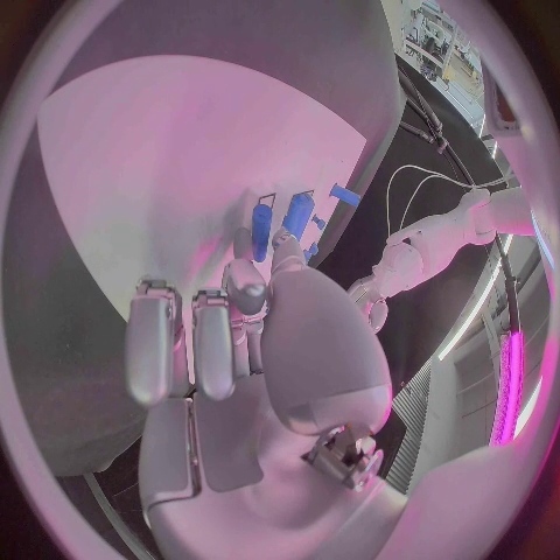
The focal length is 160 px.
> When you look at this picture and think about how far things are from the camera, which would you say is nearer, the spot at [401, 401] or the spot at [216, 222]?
the spot at [216, 222]
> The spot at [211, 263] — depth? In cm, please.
approximately 12.4 cm
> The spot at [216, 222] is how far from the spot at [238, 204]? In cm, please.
approximately 2.0 cm
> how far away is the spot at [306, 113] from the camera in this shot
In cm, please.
approximately 10.0 cm
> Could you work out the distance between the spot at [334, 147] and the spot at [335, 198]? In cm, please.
approximately 12.4 cm
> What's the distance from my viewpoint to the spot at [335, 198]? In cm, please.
approximately 28.0 cm
